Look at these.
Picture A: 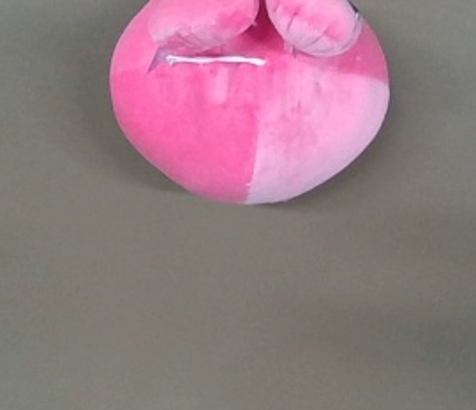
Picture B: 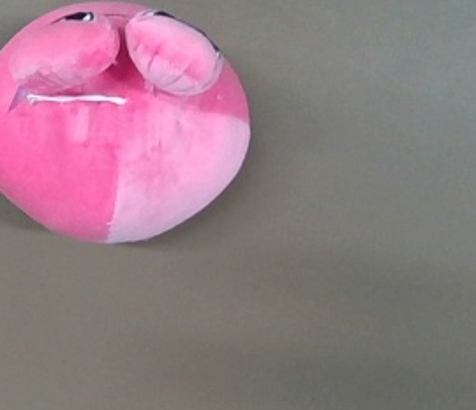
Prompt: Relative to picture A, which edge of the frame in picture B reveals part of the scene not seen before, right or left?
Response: Right

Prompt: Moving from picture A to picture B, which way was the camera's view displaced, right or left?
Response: Right

